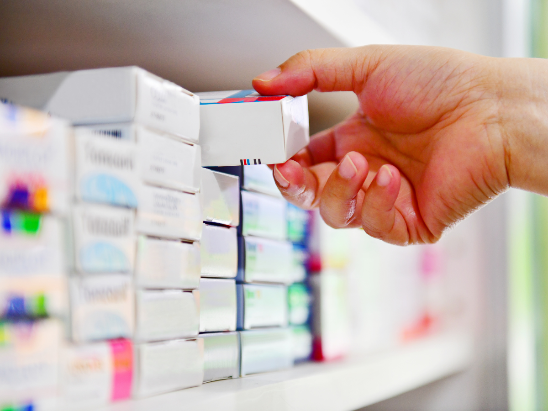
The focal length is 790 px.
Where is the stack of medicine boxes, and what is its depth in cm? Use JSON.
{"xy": [219, 275], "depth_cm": 50.8}
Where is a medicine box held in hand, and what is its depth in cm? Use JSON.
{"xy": [251, 127], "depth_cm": 48.5}
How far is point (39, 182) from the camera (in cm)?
37.2
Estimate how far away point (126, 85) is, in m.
0.416
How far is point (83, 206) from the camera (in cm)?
38.8
